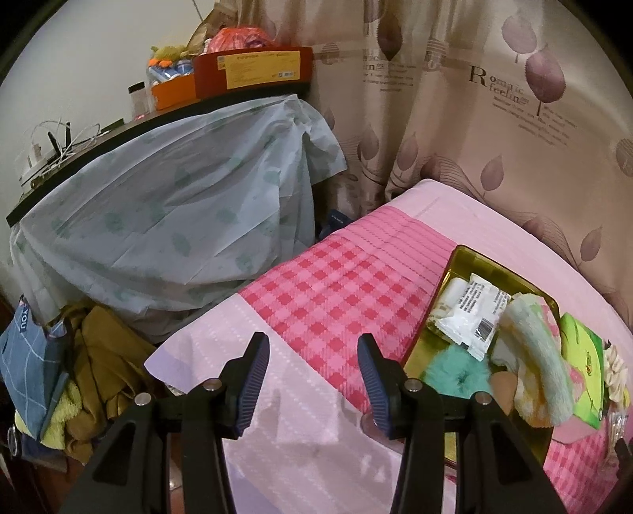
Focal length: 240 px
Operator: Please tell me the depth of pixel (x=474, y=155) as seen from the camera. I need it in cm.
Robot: 40.4 cm.
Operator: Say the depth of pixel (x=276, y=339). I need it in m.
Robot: 0.232 m.
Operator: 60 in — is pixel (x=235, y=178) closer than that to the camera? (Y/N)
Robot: Y.
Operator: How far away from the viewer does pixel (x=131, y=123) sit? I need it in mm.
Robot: 443 mm.
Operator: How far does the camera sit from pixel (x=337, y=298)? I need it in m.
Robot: 0.266 m.
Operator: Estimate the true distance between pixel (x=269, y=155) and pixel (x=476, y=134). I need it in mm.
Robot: 531 mm.
